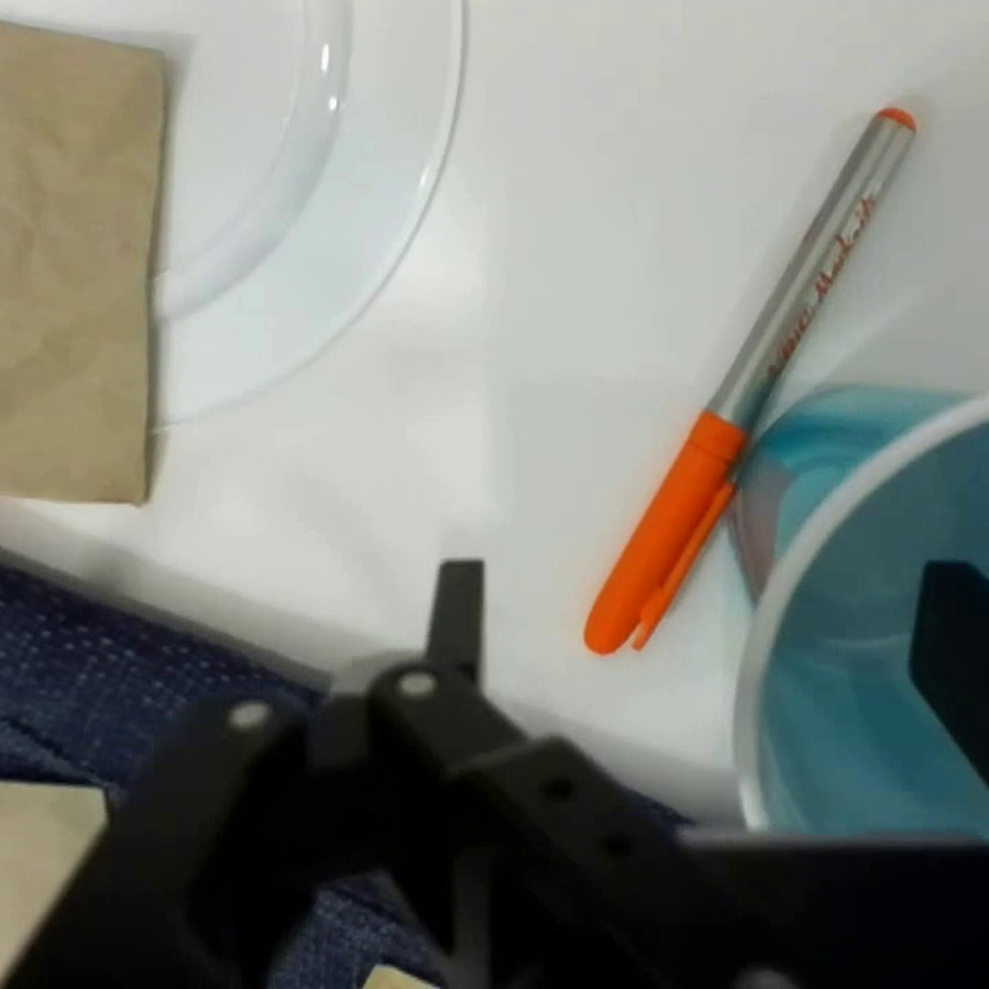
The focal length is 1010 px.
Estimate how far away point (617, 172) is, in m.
0.228
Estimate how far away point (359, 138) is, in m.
0.227
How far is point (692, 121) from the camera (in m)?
0.225
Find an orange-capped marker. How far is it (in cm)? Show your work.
Location: (753, 371)
Edge pixels: (603, 654), (911, 116)
Size in pixels = √((911 − 603)² + (654 − 116)²) = 620 px
True size ≈ 14.1 cm
Depth = focal length × true size ÷ size in pixels = 1010 × 14.1 ÷ 620 = 23.0 cm
